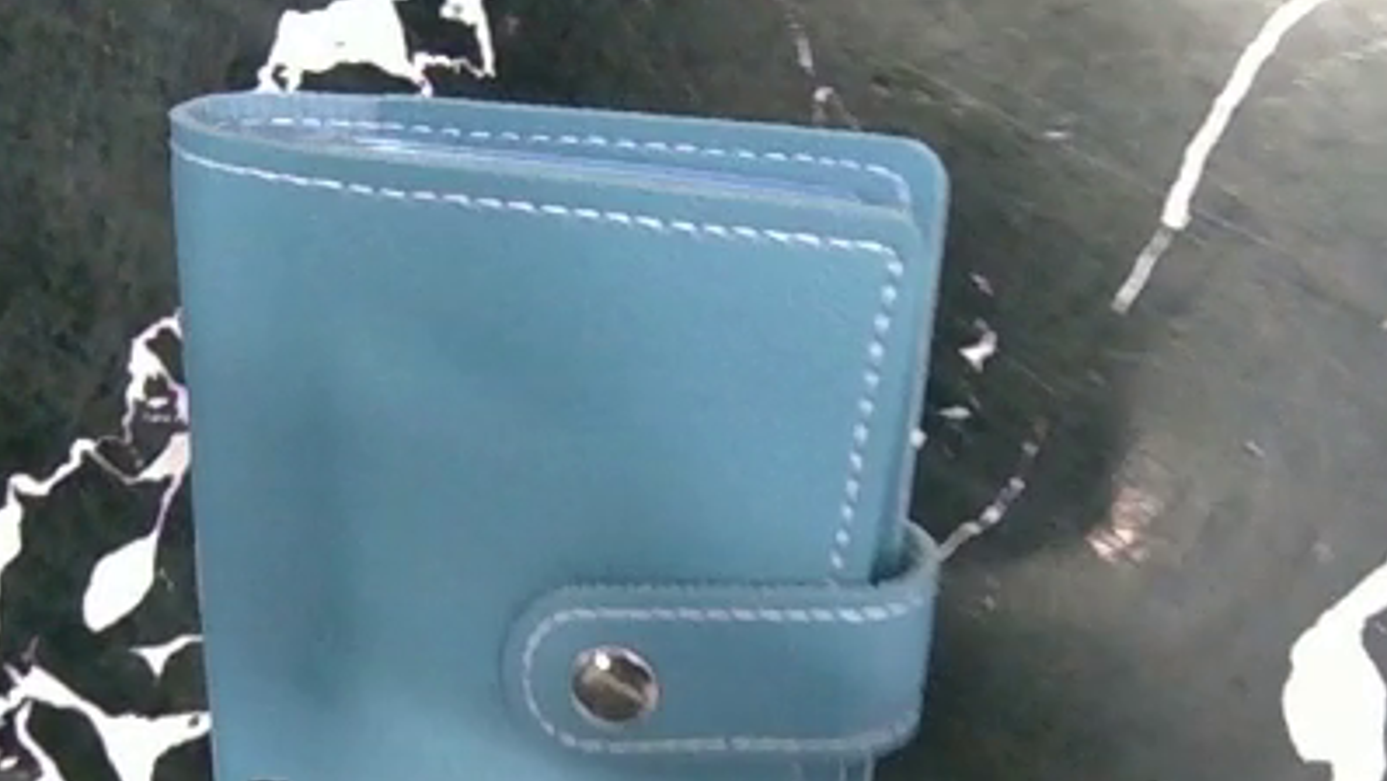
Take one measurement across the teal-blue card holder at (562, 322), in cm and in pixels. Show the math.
Physical size: about 8.0 cm
Edges: (199, 557), (934, 577)
Apparent size = sqrt((934 - 199)^2 + (577 - 557)^2) = 735 px
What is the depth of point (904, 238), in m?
0.146
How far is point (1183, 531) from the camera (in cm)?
17.6
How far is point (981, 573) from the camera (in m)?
0.180
